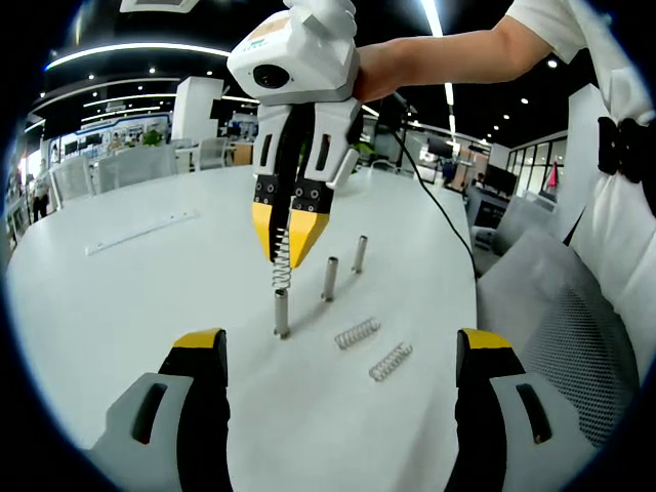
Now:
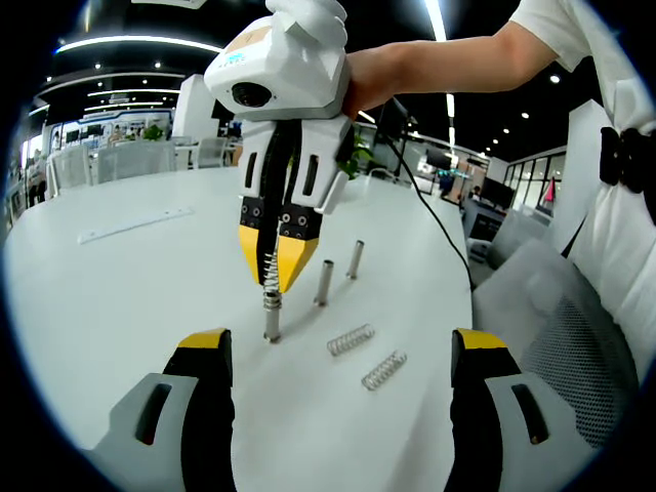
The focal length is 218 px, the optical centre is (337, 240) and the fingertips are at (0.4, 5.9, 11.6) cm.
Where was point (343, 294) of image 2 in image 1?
[349, 289]
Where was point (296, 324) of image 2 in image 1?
[304, 320]
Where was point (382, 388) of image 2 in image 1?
[389, 379]
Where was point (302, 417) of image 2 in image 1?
[312, 409]
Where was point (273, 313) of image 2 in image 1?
[282, 305]
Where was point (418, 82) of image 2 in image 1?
[420, 74]
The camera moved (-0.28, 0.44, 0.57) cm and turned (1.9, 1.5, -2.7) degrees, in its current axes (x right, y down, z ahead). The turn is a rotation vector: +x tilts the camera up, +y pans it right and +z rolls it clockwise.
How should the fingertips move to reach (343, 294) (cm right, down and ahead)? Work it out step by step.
In image 1: (349, 289)
Lens distortion: small
With the camera's turn undone = (349, 289) rotated by (-1.9, -1.5, 2.7) degrees = (341, 297)
Shift in y = 297 − 294 = 3 px, too small to triangulate
Depth by eye ≈ 27.8 cm
Right of the camera ≈ 0.9 cm
Down from the camera ≈ 7.1 cm
Offset = (right, down, depth) − fingertips = (0.9, 7.1, 27.8) − (0.4, 5.9, 11.6) = (0.5, 1.2, 16.2) cm
Would closing now pinch that exact spot? no
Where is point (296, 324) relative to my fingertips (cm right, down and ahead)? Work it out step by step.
In image 1: (304, 320)
Lens distortion: small
With the camera's turn undone = (304, 320) rotated by (-1.9, -1.5, 2.7) degrees = (294, 327)
Shift in y = 327 − 324 = 3 px, too small to triangulate
Depth by eye ≈ 21.3 cm
Right of the camera ≈ -4.2 cm
Down from the camera ≈ 8.8 cm
Offset = (right, down, depth) − fingertips = (-4.2, 8.8, 21.3) − (0.4, 5.9, 11.6) = (-4.6, 2.9, 9.7) cm
Would closing now pinch that exact spot? no
